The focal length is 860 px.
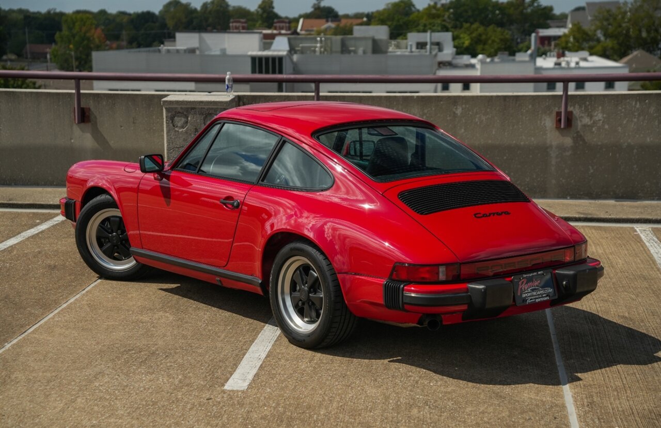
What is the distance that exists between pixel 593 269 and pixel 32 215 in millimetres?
6159

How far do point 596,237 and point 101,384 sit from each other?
5.20m

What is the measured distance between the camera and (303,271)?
523 centimetres

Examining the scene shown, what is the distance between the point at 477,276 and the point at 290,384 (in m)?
1.18

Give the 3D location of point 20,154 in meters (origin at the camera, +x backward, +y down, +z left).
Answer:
(-10.46, -0.73, 3.79)

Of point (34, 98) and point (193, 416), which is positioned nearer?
point (193, 416)

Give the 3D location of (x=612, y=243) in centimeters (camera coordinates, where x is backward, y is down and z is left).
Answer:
(-797, 27, -263)

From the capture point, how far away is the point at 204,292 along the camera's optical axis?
6492mm

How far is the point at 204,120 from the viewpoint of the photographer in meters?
9.02

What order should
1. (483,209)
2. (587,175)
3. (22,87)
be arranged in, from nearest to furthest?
(483,209)
(587,175)
(22,87)

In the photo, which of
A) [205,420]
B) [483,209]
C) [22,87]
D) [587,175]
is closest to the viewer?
[205,420]

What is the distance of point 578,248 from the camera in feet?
16.7

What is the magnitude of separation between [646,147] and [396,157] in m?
5.13

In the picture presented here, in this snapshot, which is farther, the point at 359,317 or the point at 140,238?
the point at 140,238

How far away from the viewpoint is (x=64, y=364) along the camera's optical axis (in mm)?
5039

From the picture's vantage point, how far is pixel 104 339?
17.9 feet

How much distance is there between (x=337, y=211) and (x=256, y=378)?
3.48 ft

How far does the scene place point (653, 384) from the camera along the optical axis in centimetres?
475

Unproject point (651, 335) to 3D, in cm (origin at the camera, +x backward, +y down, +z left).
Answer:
(-558, 79, -209)

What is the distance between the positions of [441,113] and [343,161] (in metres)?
4.77

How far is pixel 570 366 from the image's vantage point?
502 centimetres

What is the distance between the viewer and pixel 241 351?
5250mm

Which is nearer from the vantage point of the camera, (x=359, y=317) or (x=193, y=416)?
(x=193, y=416)
